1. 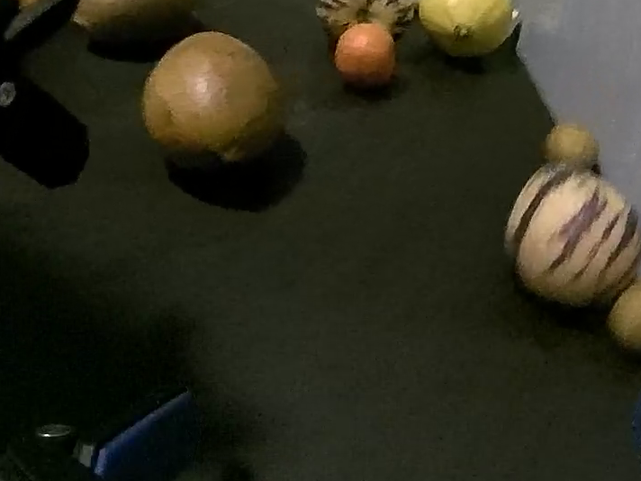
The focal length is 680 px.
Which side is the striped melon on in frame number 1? right
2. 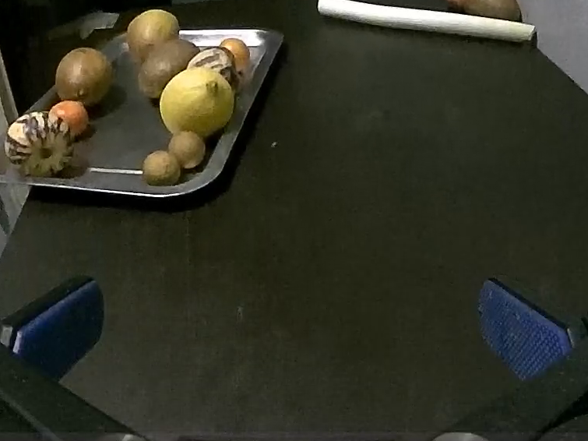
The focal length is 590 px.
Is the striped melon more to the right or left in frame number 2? left
